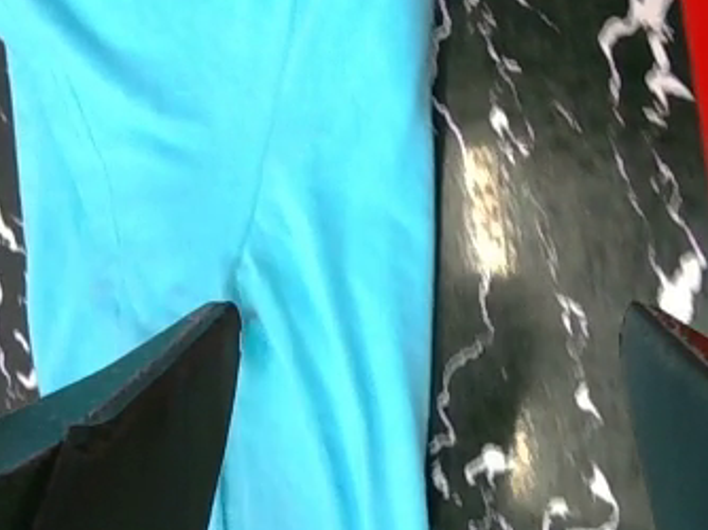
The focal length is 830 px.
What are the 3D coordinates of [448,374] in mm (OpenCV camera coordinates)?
(37, 42, 320)

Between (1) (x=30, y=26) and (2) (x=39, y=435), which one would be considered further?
(1) (x=30, y=26)

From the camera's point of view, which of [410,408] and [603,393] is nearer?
[603,393]

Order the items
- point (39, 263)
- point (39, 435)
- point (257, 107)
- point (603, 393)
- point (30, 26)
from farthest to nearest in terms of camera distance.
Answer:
1. point (39, 263)
2. point (30, 26)
3. point (257, 107)
4. point (603, 393)
5. point (39, 435)

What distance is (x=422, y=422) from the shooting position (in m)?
0.325

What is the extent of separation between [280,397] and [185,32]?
14.7cm

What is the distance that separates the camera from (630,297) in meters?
0.277

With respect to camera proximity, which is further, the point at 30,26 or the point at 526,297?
the point at 30,26

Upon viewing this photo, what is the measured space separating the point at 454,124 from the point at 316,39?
0.188 ft

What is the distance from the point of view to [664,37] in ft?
0.810

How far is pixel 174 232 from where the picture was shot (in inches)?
13.58

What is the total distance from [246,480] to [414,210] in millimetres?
155

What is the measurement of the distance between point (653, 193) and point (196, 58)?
0.177 meters

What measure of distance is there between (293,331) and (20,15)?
174mm

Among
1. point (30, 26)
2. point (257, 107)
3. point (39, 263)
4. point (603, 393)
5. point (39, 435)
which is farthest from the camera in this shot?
point (39, 263)

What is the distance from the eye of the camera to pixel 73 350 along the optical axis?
395mm

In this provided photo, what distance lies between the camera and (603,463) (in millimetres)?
300

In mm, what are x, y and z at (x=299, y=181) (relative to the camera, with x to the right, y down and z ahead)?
(-20, -32, 314)

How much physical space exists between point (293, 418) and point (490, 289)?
0.100m

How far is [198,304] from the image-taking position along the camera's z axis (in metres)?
0.347

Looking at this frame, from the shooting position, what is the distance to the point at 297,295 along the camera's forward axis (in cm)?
32.4

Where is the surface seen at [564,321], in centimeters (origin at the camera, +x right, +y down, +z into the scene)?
(7.5, 2.0, 29.1)

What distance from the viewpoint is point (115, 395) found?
10.4 centimetres
